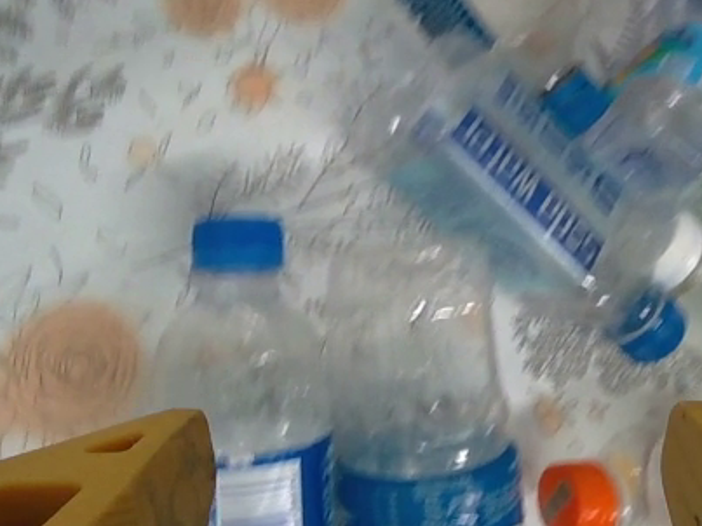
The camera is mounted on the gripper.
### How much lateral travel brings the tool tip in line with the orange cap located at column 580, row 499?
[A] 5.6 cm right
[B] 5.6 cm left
A

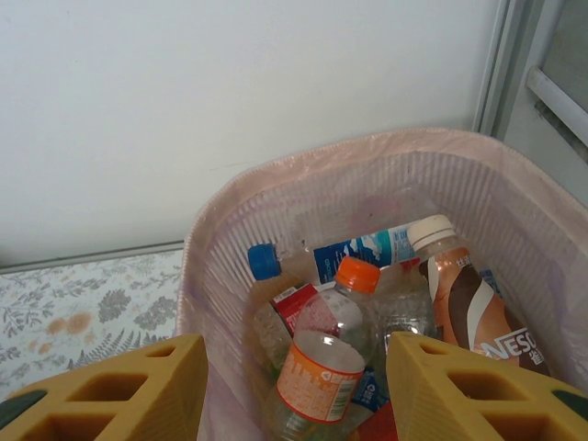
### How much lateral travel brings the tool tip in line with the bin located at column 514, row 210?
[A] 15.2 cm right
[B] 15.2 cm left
A

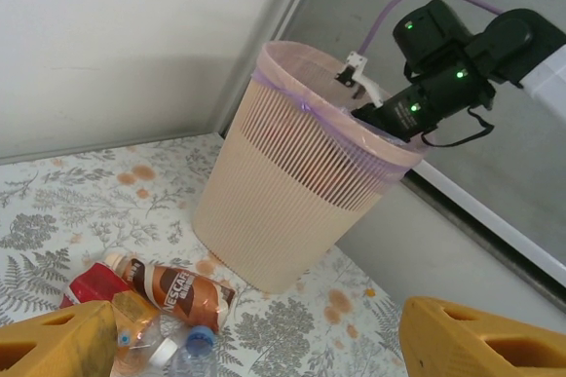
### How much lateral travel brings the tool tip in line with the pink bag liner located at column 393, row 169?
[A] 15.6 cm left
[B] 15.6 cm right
B

